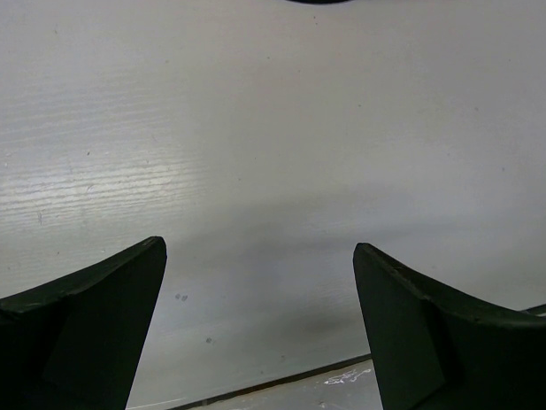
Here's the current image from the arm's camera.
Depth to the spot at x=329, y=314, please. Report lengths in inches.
11.3 inches
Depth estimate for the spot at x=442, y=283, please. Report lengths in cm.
9.8 centimeters
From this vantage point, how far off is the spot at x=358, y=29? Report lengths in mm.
296 millimeters
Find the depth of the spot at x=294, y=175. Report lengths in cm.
28.3 centimeters
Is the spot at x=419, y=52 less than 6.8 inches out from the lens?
no
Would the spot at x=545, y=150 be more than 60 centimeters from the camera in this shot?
no
